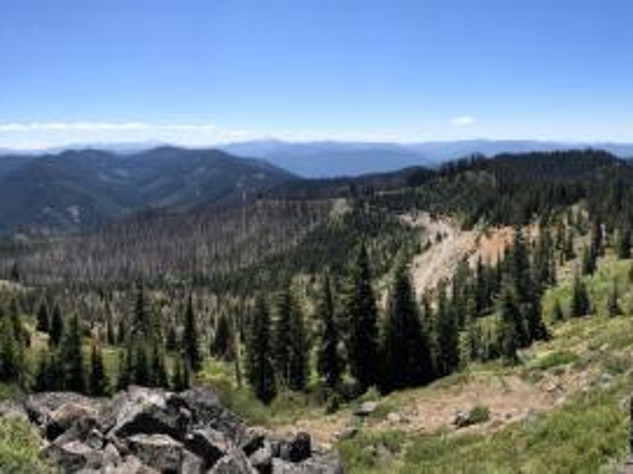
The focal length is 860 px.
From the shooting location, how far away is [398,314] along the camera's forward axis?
7424 cm

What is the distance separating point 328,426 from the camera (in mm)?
53430

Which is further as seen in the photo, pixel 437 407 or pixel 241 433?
pixel 437 407

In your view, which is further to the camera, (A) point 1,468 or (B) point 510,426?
(B) point 510,426

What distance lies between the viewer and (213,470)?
2300cm

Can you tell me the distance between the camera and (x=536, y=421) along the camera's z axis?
36114 mm

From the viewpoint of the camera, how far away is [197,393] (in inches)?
1122

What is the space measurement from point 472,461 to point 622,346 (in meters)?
21.5

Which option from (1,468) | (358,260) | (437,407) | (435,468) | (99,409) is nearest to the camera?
(1,468)

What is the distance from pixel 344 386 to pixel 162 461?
5285cm

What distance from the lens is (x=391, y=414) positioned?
5132 cm

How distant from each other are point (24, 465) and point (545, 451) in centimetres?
1723

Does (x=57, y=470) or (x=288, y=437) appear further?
(x=288, y=437)

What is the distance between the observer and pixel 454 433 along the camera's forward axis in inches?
1623

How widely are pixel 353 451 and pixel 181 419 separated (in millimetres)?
14725

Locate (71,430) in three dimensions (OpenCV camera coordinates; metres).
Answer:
(-6.99, 5.54, 23.87)

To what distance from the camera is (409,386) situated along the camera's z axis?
2871 inches

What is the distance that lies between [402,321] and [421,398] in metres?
20.9

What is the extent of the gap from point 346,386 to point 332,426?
21778mm

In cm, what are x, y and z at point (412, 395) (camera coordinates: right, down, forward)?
(596, 1019, 5683)

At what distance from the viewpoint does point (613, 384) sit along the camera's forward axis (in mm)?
37865

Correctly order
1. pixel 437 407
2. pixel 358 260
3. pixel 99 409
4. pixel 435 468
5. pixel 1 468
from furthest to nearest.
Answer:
pixel 358 260, pixel 437 407, pixel 435 468, pixel 99 409, pixel 1 468

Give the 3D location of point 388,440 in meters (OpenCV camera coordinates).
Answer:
(3.23, 9.41, 40.84)
